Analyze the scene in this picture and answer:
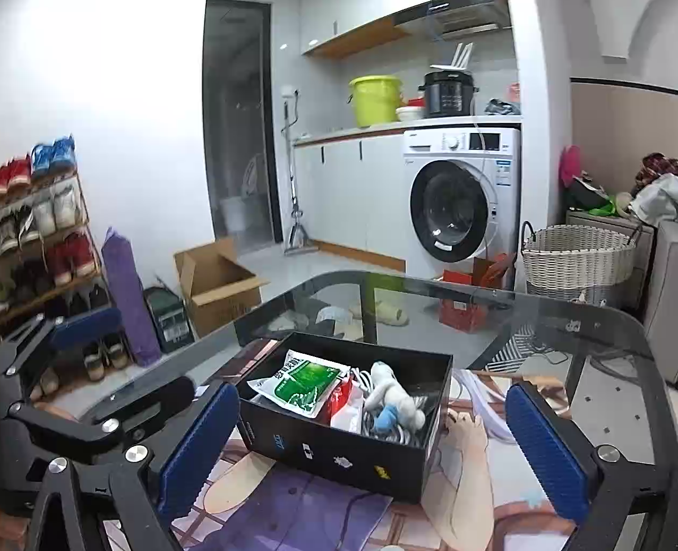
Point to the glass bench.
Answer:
(598, 329)

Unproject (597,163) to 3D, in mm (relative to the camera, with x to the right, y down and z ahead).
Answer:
(1323, -615, 1248)

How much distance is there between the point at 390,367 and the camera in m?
0.30

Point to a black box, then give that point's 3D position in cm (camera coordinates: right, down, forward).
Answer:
(341,450), at (0.0, 12.9, 22.0)

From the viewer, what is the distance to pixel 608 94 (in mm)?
1075

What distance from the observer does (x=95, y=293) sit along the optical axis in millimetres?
1181

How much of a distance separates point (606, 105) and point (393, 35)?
4.994 feet

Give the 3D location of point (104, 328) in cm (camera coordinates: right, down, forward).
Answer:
(-16.9, 3.4, 18.8)

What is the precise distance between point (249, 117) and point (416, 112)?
1.34 m

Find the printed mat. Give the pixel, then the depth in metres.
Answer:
(304,528), 0.198 metres

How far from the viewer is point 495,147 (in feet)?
3.94

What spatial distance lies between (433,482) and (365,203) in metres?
1.92

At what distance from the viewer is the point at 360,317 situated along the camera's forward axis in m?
0.77

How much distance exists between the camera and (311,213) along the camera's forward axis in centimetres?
251.5

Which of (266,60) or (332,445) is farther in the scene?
(266,60)

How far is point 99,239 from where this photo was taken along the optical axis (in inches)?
48.92

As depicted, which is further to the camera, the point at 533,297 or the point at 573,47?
the point at 573,47

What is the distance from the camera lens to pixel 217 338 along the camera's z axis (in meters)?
0.53

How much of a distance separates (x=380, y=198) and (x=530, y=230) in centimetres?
99.2
